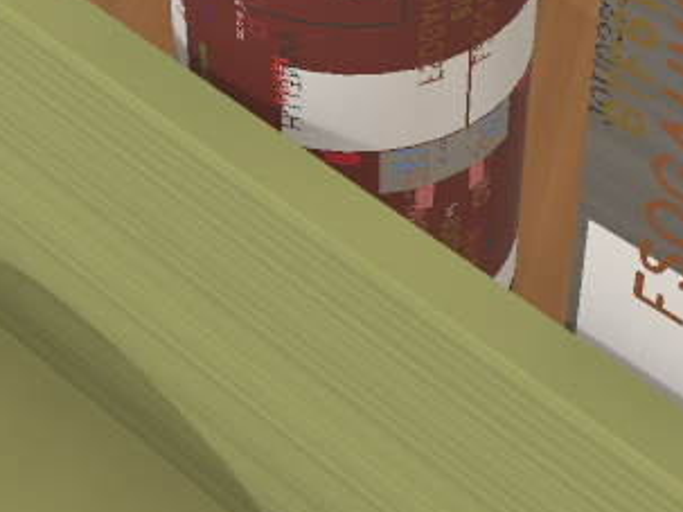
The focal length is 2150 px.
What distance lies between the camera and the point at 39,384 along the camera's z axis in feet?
1.709

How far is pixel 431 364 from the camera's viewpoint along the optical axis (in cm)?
39.2

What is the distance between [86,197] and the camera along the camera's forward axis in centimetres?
45.9

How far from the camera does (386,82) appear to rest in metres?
0.415

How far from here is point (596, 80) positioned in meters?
0.339

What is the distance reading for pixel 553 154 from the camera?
58.2 cm

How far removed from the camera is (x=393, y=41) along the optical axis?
1.338ft

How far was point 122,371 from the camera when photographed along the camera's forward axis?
49.5 centimetres

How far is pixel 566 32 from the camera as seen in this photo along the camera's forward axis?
0.617 metres
